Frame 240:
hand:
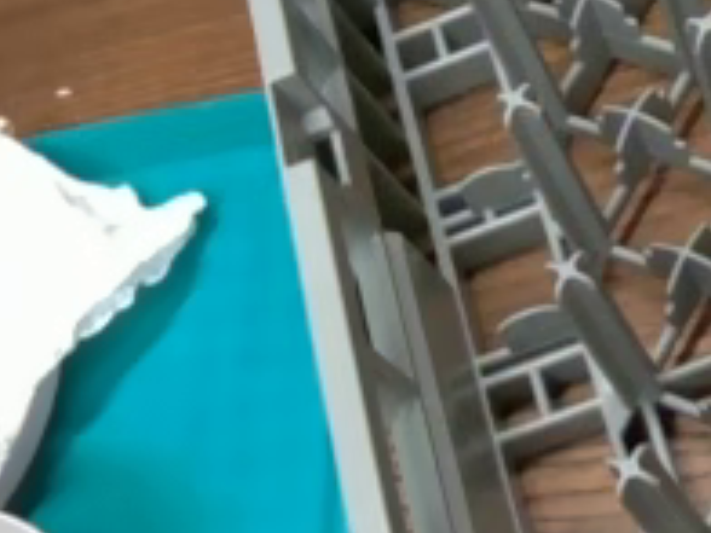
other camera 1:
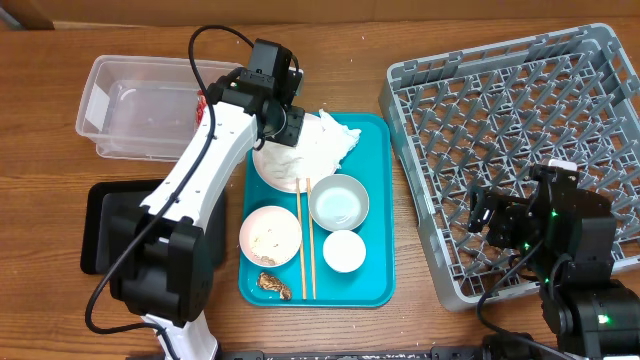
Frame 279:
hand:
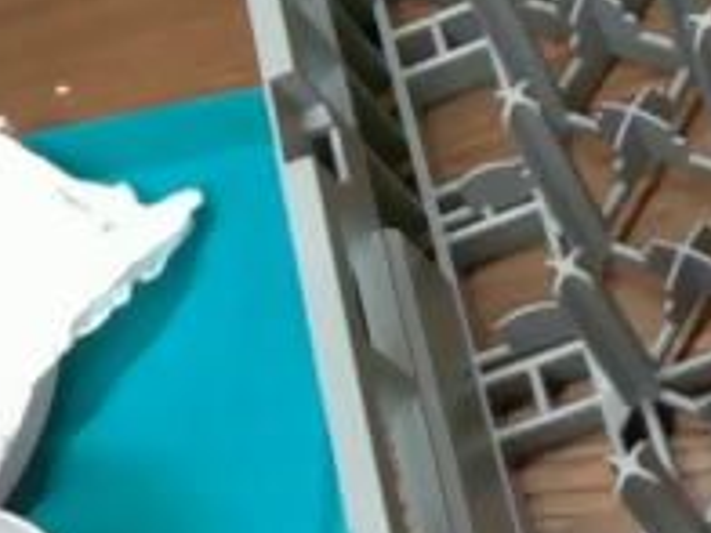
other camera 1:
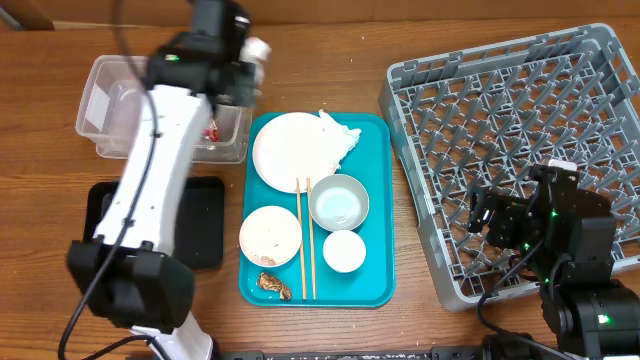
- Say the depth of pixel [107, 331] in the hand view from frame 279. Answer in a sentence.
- Its depth is about 445 millimetres.
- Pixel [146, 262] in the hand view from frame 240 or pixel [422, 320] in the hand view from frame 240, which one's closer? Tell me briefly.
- Pixel [422, 320] in the hand view from frame 240, it seems.
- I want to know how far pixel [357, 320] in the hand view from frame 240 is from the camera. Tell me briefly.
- 288 millimetres or so.
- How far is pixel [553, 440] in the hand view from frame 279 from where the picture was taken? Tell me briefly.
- 347 millimetres or so.
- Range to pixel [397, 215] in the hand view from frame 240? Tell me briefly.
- Estimated at 380 millimetres.
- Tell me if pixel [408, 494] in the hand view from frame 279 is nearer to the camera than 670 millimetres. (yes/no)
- yes
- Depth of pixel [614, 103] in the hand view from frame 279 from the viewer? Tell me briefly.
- About 396 millimetres.
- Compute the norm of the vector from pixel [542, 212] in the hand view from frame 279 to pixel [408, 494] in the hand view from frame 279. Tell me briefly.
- Approximately 122 millimetres.
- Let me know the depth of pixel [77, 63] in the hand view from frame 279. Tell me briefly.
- 521 millimetres from the camera.
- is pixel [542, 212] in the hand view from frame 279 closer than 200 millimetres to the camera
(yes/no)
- no
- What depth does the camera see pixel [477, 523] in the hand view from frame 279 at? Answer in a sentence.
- I'd say 301 millimetres.
